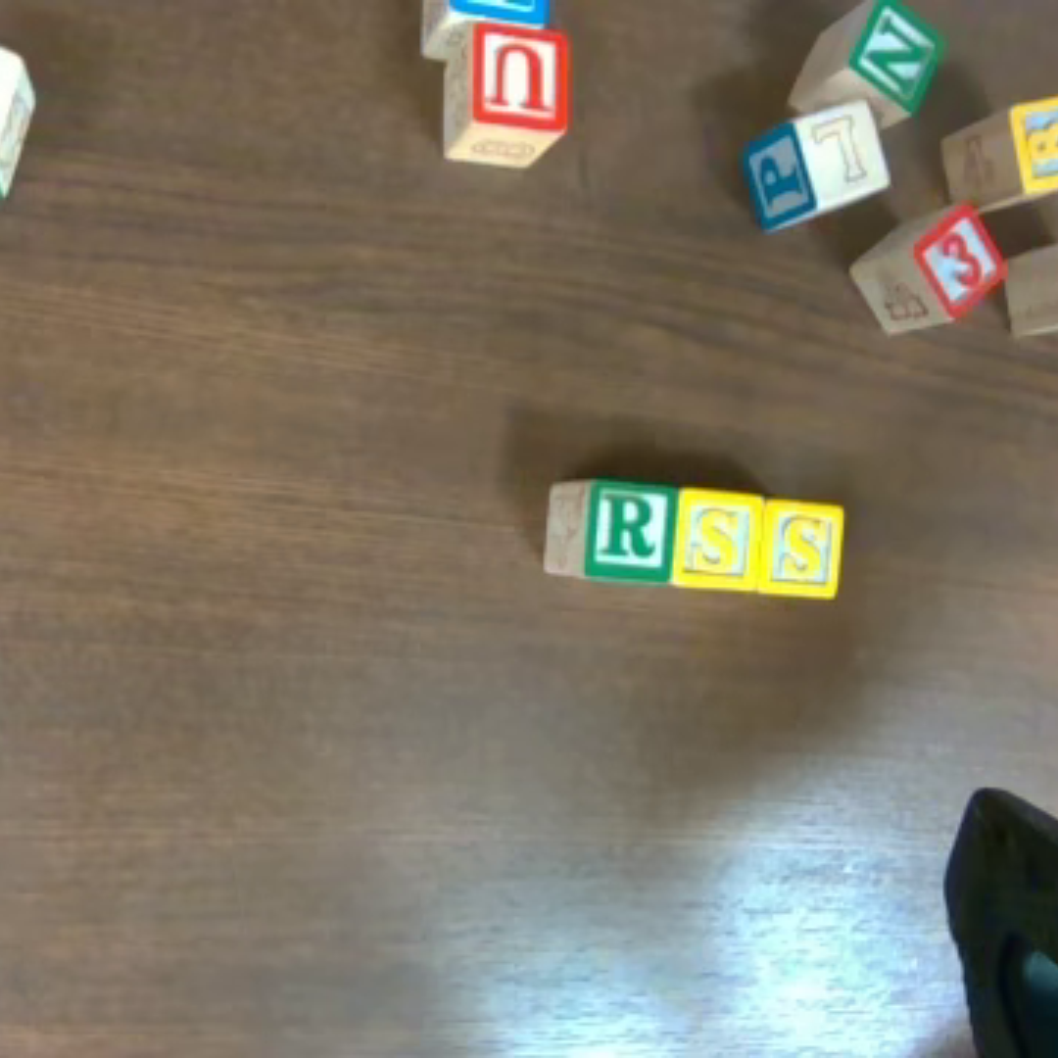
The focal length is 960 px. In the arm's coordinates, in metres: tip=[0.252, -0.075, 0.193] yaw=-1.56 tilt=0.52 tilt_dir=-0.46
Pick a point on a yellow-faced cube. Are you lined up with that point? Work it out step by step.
Yellow-faced cube: at (718, 527)
Spot straight below the gripper: (249, 639)
Offset right in the picture ≈ 0.142 m
Offset up in the picture ≈ 0.035 m
Picture right, in the arm's axes = (cos(yaw), sin(yaw)) = (cos(-1.56), sin(-1.56)) = (0.011, -1.000)
Picture up, in the arm's axes = (-sin(yaw), cos(yaw)) = (1.000, 0.011)
Move = offset right × picture right + offset up × picture up = 0.142 × (0.011, -1.000) + 0.035 × (1.000, 0.011) = (0.037, -0.142) m
Goal = tip + move = (0.252, -0.075) + (0.037, -0.142) = (0.289, -0.217) m
Distance to move = √(0.037² + (-0.142)²) = 0.147 m
Lined up (within 0.02 m)? 0.147 ≥ 0.02, so no
